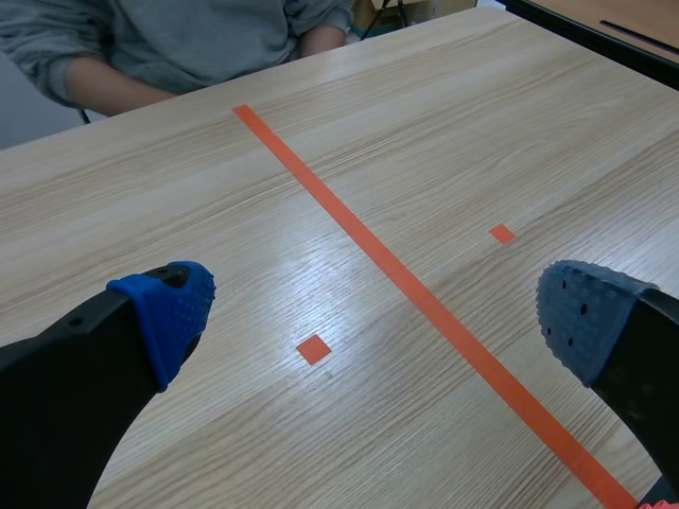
Query: distance camera the spot at (367,133)
[A] 0.25 m
[B] 0.49 m
[C] 0.99 m
[D] 0.12 m
Result: [B]
Query: Which is nearer to the camera, would you say: the spot at (447,119) or the spot at (627,47)?
[A] the spot at (627,47)
[B] the spot at (447,119)
Result: [B]
Query: In this image, which is closer: the spot at (298,53) or the spot at (424,227)?
[A] the spot at (298,53)
[B] the spot at (424,227)
Result: [B]
